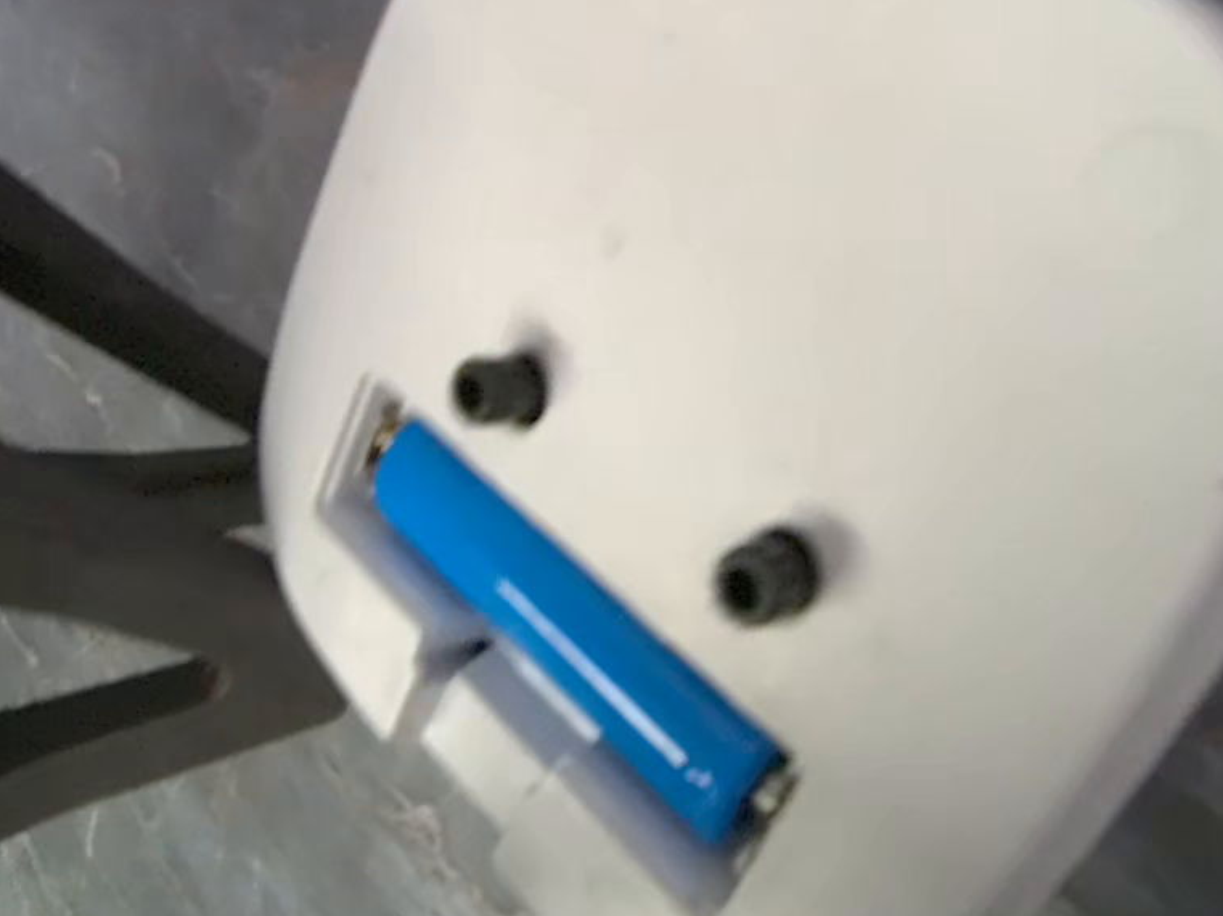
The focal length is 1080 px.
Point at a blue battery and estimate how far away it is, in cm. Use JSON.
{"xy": [688, 743], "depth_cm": 8.8}
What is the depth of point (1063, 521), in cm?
7.2
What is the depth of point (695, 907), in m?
0.09
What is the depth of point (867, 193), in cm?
7.8
